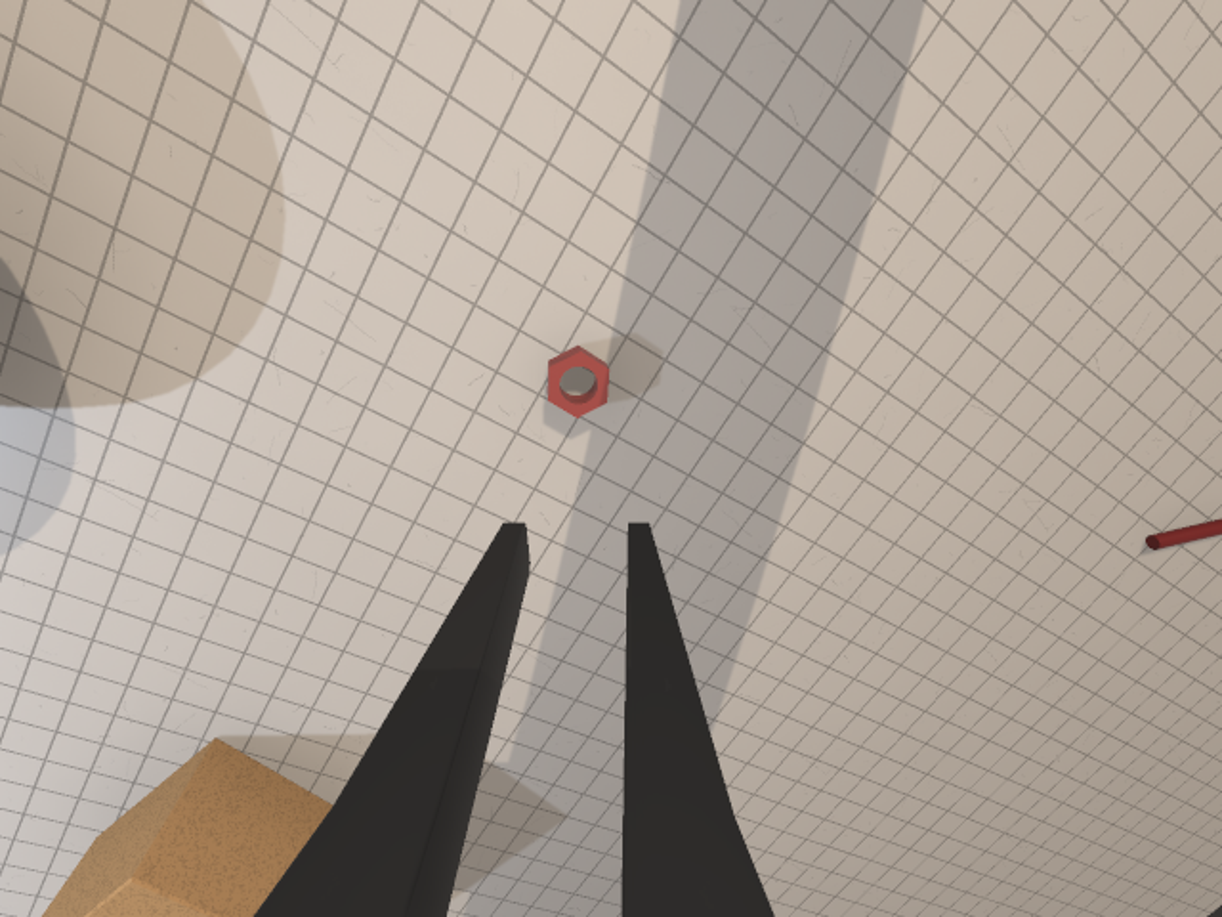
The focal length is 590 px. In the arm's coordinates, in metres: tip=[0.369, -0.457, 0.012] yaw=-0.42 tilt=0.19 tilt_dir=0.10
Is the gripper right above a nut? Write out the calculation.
Nut: pixel (587, 398)
Spot straight below the gripper: (553, 391)
Gap right in the image ≈ 0.011 m
Gap up in the image ≈ -0.004 m
Image right, in the arm's axes = (cos(yaw), sin(yaw)) = (cos(-0.42), sin(-0.42)) = (0.913, -0.408)
Image up, in the arm's axes = (-sin(yaw), cos(yaw)) = (0.408, 0.913)
Move = gap right · image right + gap up · image up = 0.011 · (0.913, -0.408) + (-0.004) · (0.408, 0.913) = (0.008, -0.008) m
Target = tip + move = (0.369, -0.457) + (0.008, -0.008) = (0.377, -0.465) m
Distance to move = √(0.008² + (-0.008)²) = 0.011 m
Lined up (within 0.02 m)? 0.011 < 0.02, so yes
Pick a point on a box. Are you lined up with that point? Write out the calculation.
Box: pixel (195, 843)
Spot straight below the gripper: (553, 391)
Gap right in the image ≈ -0.133 m
Gap up in the image ≈ -0.145 m
Image right, in the arm's axes = (cos(yaw), sin(yaw)) = (cos(-0.42), sin(-0.42)) = (0.913, -0.408)
Image up, in the arm's axes = (-sin(yaw), cos(yaw)) = (0.408, 0.913)
Move = gap right · image right + gap up · image up = -0.133 · (0.913, -0.408) + (-0.145) · (0.408, 0.913) = (-0.181, -0.078) m
Target = tip + move = (0.369, -0.457) + (-0.181, -0.078) = (0.188, -0.535) m
Distance to move = √((-0.181)² + (-0.078)²) = 0.197 m
Lined up (within 0.02 m)? 0.197 ≥ 0.02, so no
